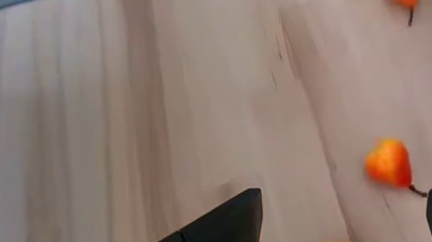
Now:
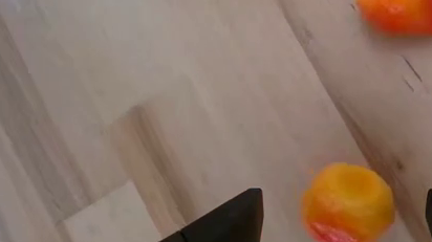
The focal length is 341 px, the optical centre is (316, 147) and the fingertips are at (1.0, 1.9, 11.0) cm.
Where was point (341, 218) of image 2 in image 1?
out of view
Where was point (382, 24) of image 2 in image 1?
[373, 175]
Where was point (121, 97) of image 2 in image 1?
[219, 172]
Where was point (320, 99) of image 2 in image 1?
[333, 205]
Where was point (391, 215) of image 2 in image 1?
out of view
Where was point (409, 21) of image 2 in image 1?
[387, 177]
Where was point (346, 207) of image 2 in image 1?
out of view
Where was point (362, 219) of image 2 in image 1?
out of view
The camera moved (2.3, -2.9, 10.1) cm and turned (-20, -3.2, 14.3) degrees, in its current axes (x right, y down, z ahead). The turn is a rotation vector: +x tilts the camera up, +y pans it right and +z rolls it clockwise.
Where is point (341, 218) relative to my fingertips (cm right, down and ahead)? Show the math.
In image 1: out of view, so can't triangulate
Estimated depth: about 10.6 cm
Right of the camera = (x - centre x) * depth / focal length = (341 - 316) * 10.6 / 341 = 0.8 cm
Down from the camera = (y - centre y) * depth / focal length = (218 - 147) * 10.6 / 341 = 2.2 cm
Offset = (right, down, depth) - fingertips = (0.8, 2.2, 10.6) - (1.0, 1.9, 11.0) = (-0.2, 0.3, -0.4) cm
Is that point where the fingertips would close? yes
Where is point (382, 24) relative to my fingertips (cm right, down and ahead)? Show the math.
In image 1: (373, 175)
Lens distortion: small
Without the rotation = (373, 175) rotated by (20, 3.2, -14.3) degrees = (386, 36)
Disparity in y = 36 - 24 = 12 px
Pixels from centre = 36 - 147 = -111 px
Depth = (focal length * move down - pixels from centre * move ahead) / disparity = (341 * (-2.9) - (-111) * 10.1) / 12 = (-988.9 - (-1121.1)) / 12 = 132.2 / 12 = 11.0 cm
Right of the camera = (x - centre x) * depth / focal length = (382 - 316) * 11.0 / 341 = 2.1 cm
Down from the camera = (y - centre y) * depth / focal length = (24 - 147) * 11.0 / 341 = -4.0 cm
Offset = (right, down, depth) - fingertips = (2.1, -4.0, 11.0) - (1.0, 1.9, 11.0) = (1.1, -5.9, 0.0) cm
Is that point where the fingertips would close? no
